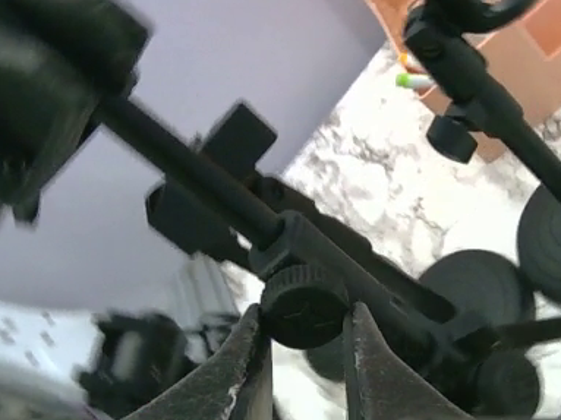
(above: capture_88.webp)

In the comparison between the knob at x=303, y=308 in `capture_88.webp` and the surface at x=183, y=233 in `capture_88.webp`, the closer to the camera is the knob at x=303, y=308 in `capture_88.webp`.
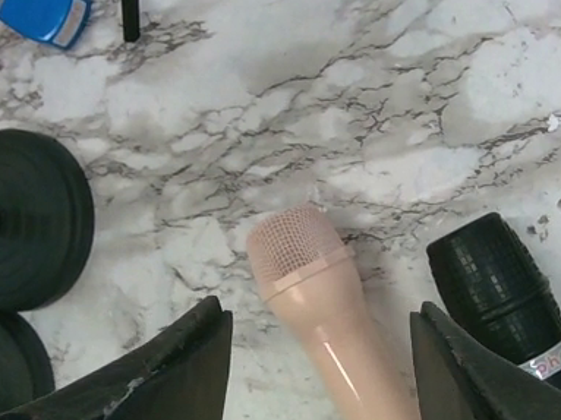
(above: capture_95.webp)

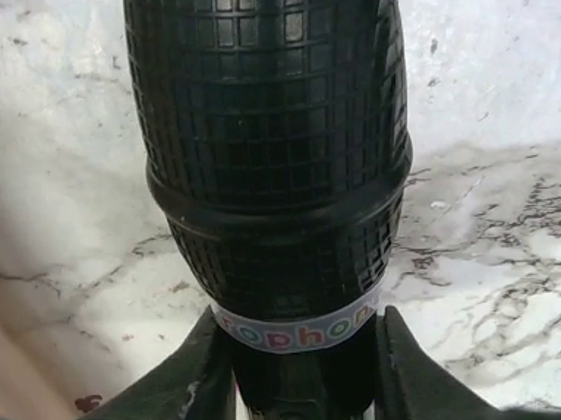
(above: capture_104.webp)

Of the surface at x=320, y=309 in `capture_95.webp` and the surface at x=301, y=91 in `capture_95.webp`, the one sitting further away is the surface at x=301, y=91 in `capture_95.webp`.
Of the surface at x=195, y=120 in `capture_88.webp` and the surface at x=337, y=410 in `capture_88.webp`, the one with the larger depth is the surface at x=195, y=120 in `capture_88.webp`.
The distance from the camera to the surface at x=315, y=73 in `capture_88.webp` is 73.6 centimetres.
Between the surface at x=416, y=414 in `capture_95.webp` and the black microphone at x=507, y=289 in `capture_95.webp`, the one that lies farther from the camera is the surface at x=416, y=414 in `capture_95.webp`.
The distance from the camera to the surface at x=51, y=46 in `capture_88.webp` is 12.8 centimetres.
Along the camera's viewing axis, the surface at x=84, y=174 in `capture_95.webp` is 35.7 centimetres out.
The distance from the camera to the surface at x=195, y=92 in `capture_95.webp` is 33.3 centimetres.
